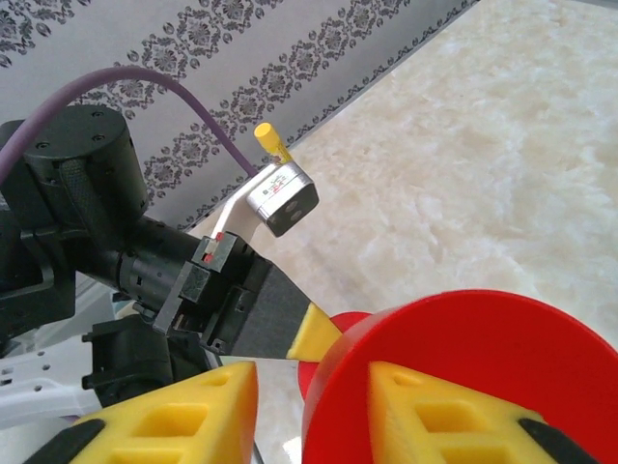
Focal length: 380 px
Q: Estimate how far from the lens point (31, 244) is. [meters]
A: Roughly 0.219 meters
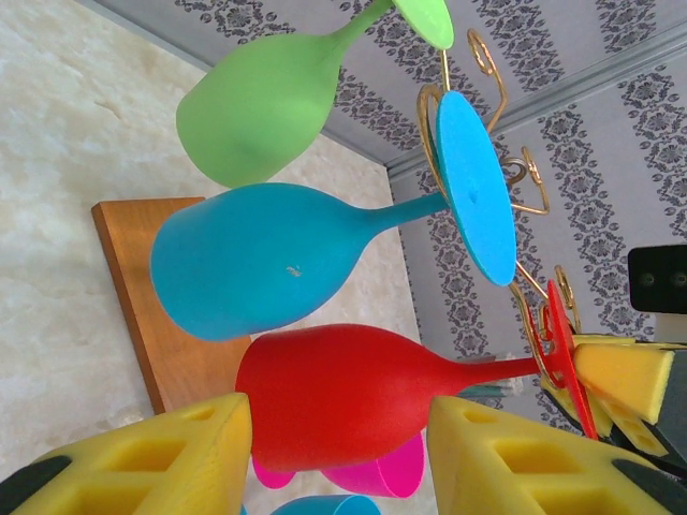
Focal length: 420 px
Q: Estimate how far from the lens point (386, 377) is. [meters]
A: Roughly 0.217 meters
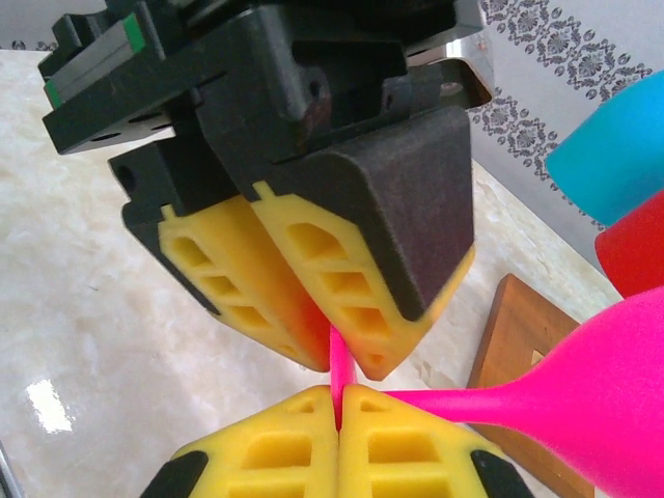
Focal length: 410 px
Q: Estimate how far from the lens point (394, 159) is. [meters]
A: Roughly 0.068 meters
